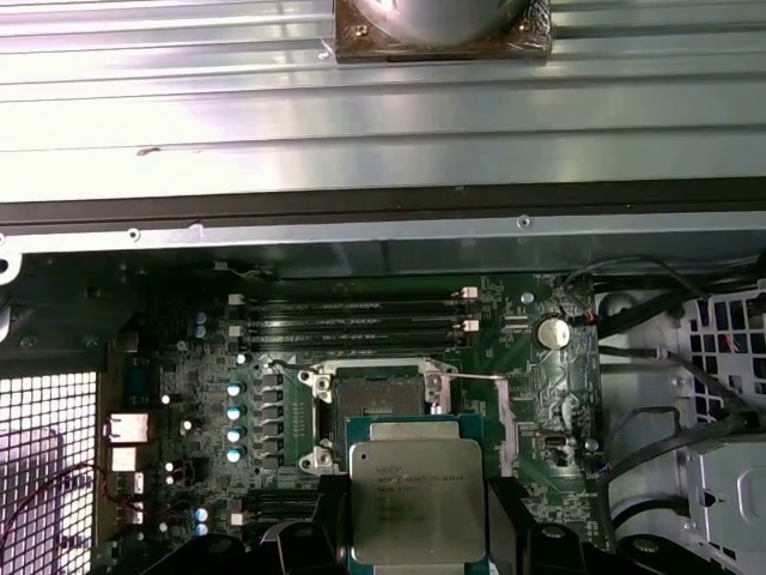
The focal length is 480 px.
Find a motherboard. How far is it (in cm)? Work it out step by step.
Pixel: (272, 368)
Edges: (156, 410), (601, 410)
Size in the image = 601 − 156 = 445 px
Physical size ≈ 28.4 cm
Distance from the camera = focal length × physical size ÷ size in the image = 480 × 28.4 ÷ 445 = 30.6 cm
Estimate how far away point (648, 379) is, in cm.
31.5
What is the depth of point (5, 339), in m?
0.186
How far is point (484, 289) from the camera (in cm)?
31.1
